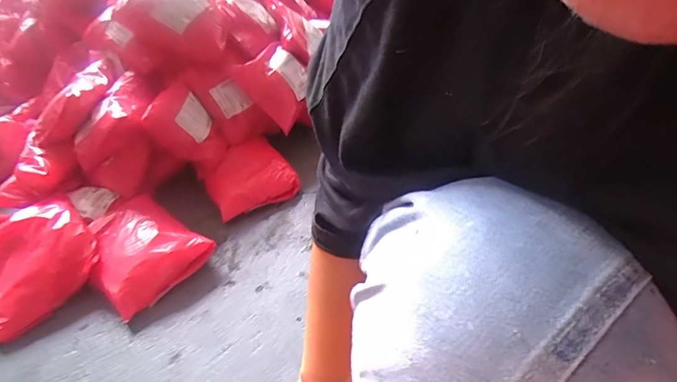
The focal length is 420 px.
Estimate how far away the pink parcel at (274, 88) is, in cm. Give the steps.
Edges: (252, 59), (308, 119)
Real size ≈ 18.8 cm
Size in pixels = √((308 − 252)² + (119 − 59)²) = 82 px
Distance from the camera = focal length × real size ÷ size in pixels = 420 × 18.8 ÷ 82 = 96.3 cm
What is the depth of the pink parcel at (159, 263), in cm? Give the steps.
Edges: (120, 316), (214, 242)
Real size ≈ 21.5 cm
Size in pixels = √((214 − 120)² + (316 − 242)²) = 120 px
Distance from the camera = focal length × real size ÷ size in pixels = 420 × 21.5 ÷ 120 = 75.2 cm
